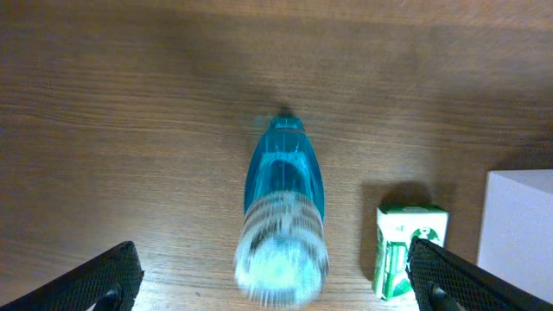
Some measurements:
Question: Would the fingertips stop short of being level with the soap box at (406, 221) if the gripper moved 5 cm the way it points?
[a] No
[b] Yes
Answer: b

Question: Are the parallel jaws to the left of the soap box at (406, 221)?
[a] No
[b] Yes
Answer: b

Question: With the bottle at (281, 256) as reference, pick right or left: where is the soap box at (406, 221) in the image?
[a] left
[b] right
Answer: b

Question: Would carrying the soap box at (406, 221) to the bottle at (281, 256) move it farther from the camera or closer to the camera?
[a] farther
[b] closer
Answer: b

